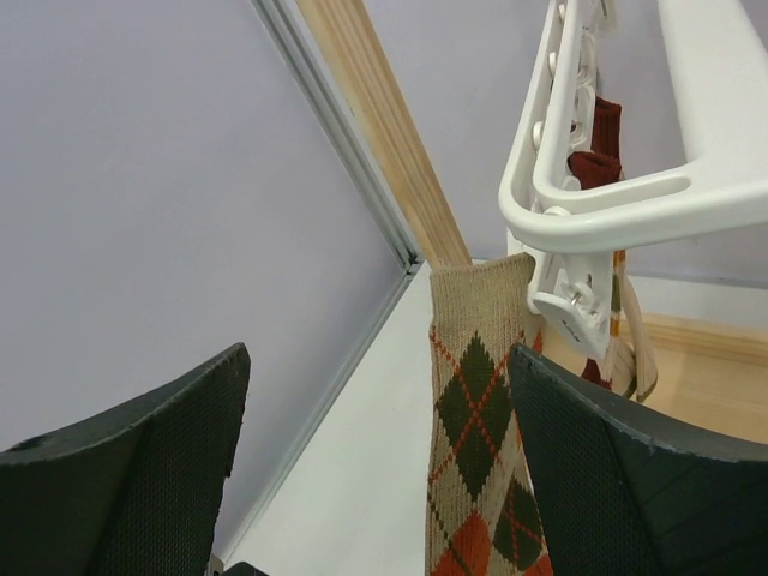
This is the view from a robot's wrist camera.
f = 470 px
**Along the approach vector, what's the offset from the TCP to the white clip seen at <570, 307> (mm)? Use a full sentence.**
Depth-wise, along the approach, the white clip seen at <570, 307> lies in front of the fingers by 29 millimetres.

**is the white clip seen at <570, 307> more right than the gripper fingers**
Yes

